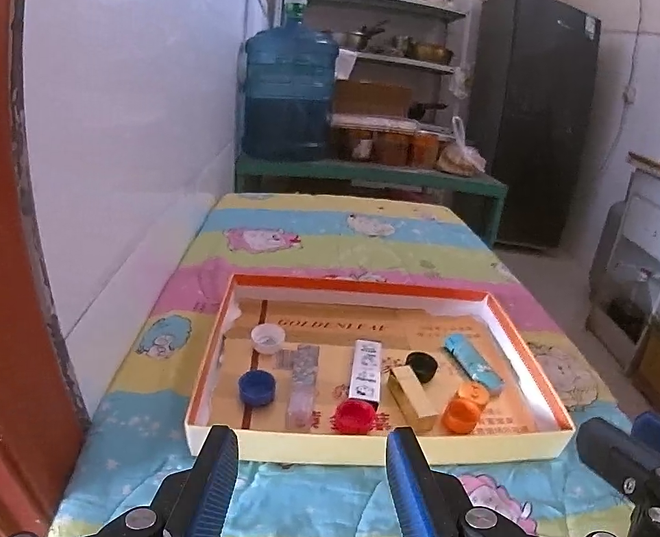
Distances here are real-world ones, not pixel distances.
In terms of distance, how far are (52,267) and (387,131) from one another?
3.677 feet

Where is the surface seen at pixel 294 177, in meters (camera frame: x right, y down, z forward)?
(-0.109, -0.286, 1.299)

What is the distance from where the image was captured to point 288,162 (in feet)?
3.84

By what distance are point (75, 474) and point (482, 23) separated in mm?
2624

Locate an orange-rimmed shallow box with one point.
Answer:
(378, 451)

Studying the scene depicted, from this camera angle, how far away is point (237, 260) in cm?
57.0

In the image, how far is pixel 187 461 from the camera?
0.26 metres

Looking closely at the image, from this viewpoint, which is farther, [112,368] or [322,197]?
[322,197]

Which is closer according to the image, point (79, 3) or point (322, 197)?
point (79, 3)

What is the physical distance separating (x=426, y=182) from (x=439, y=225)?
443mm

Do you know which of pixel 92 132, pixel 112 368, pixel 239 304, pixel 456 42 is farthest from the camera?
pixel 456 42

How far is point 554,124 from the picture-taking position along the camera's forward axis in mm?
2008

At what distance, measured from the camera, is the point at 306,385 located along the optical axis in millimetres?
321

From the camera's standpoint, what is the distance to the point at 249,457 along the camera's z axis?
27.1cm

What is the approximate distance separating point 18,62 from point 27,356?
17.9cm

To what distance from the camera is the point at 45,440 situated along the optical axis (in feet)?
0.71

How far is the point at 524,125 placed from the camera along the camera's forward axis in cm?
201.1

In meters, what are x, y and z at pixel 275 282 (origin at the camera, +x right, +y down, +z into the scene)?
(-0.060, 0.015, 0.466)
